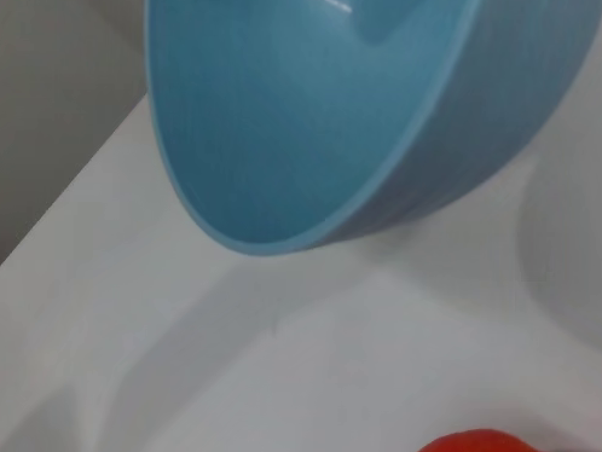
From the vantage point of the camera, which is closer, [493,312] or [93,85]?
[493,312]

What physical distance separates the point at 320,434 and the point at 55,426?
22.8 centimetres

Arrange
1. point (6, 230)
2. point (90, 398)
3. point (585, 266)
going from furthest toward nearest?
point (6, 230) > point (90, 398) > point (585, 266)

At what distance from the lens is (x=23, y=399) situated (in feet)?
1.746

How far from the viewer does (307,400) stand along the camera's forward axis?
0.356 meters

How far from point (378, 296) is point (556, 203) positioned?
0.096 metres

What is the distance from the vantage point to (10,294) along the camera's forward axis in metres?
0.638

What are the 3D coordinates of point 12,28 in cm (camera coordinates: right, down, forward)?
(-45.8, -31.6, 119.0)

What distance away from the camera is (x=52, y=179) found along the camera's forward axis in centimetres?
130.1

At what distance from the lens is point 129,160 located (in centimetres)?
64.4

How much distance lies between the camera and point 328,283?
0.389 m

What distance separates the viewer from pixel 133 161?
2.090ft

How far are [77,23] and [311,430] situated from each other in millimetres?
1075

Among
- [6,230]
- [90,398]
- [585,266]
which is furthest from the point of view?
[6,230]

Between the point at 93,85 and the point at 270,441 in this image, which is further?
the point at 93,85

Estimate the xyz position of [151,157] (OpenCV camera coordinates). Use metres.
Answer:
(-0.125, -0.057, 0.618)

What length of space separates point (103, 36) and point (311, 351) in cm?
105.4

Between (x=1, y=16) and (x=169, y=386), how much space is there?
0.940 metres

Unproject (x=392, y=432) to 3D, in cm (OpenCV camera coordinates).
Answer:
(3.9, 8.7, 31.3)

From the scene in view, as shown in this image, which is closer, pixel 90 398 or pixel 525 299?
pixel 525 299

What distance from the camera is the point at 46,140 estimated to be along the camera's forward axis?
1.265m

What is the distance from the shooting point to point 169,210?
55.1 cm

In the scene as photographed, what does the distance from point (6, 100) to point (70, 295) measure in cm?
76.7
